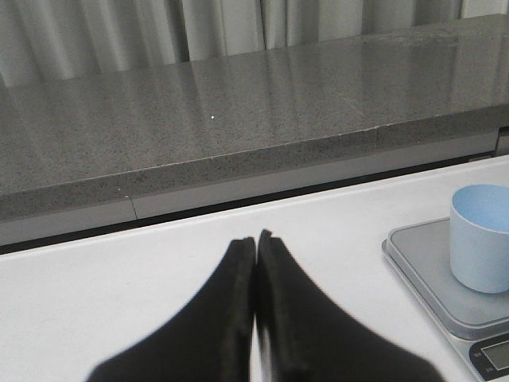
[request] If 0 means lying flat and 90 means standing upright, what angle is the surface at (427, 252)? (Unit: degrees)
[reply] 2
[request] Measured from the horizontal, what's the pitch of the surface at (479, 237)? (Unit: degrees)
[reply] 83
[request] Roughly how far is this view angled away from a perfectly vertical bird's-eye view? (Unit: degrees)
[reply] 58
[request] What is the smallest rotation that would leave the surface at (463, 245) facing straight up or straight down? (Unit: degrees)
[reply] 84
